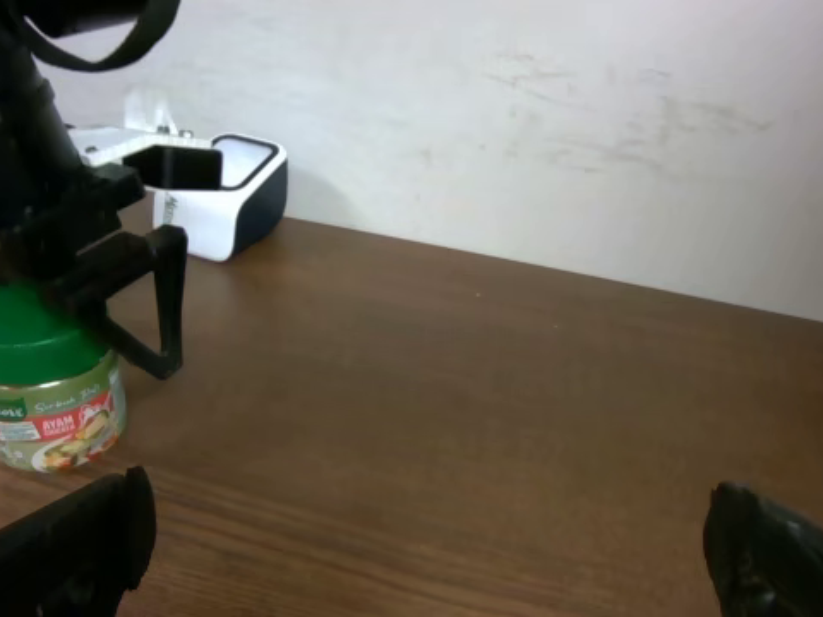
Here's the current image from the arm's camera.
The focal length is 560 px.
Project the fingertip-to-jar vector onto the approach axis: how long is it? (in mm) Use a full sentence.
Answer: The remaining forward travel before the fingers are even with the jar is 151 millimetres.
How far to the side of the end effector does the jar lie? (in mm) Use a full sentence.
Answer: Measured left/right from the fingertips, the jar sits 181 millimetres left.
